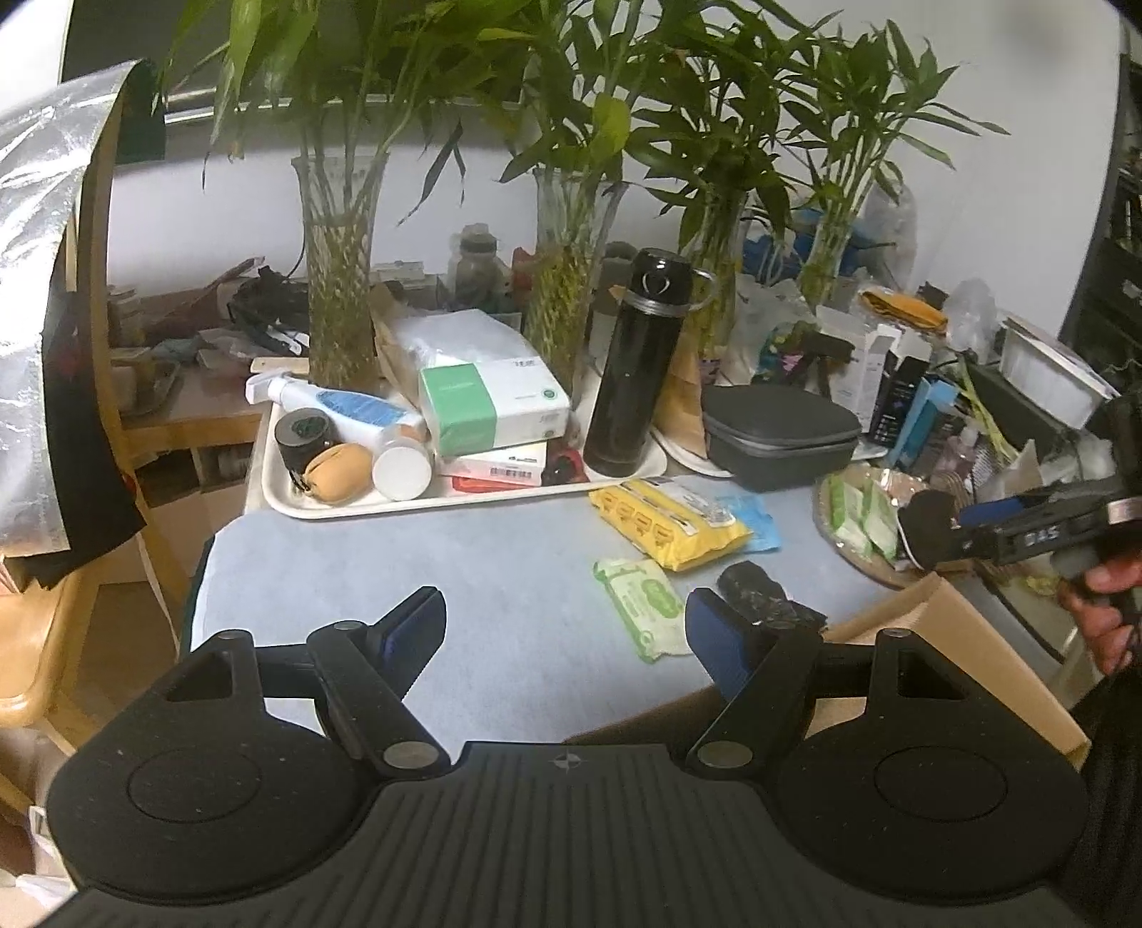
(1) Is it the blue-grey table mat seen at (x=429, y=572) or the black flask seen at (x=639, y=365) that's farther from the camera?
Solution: black flask
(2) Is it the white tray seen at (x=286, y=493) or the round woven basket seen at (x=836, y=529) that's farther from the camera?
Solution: round woven basket
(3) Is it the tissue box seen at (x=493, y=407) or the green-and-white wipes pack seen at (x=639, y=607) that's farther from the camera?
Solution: tissue box
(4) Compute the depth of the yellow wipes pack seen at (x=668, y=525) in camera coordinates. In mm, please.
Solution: 446
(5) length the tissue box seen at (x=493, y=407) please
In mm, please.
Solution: 142
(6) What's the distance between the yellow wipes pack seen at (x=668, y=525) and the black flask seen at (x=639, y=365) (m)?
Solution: 0.166
